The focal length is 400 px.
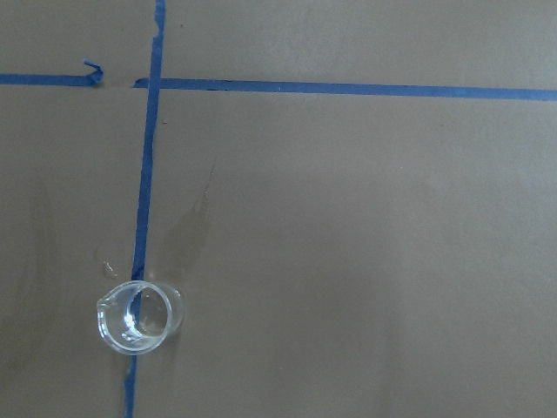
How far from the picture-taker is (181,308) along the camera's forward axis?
1.099 feet

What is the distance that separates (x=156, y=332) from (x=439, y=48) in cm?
35.9

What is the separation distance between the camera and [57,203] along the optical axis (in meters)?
0.345

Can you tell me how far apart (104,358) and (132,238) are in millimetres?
100

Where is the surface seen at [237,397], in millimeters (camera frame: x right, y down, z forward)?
(-34, 154, 325)

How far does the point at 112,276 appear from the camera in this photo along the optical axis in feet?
1.107

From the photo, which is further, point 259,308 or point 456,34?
point 456,34

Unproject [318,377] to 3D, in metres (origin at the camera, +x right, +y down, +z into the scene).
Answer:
(0.032, 0.139, 0.329)

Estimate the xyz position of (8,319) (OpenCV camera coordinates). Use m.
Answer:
(-0.223, 0.092, 0.329)

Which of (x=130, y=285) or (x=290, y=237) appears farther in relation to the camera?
(x=290, y=237)

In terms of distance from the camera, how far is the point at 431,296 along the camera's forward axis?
1.122 feet

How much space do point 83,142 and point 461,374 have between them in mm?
378

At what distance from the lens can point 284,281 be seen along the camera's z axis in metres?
0.340

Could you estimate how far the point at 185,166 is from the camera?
353mm

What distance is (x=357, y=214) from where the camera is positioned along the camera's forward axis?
35.1 centimetres

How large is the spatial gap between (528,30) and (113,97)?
0.394 m

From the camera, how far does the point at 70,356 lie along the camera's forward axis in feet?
1.072

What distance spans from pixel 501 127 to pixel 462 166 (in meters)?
0.054

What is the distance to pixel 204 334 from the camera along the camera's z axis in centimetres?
33.2

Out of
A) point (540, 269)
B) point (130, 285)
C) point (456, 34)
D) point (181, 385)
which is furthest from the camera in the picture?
point (456, 34)

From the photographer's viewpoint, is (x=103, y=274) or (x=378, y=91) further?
(x=378, y=91)

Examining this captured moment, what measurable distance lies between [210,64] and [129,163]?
0.115m

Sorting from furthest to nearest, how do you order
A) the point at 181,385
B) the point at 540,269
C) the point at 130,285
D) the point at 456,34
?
1. the point at 456,34
2. the point at 540,269
3. the point at 181,385
4. the point at 130,285
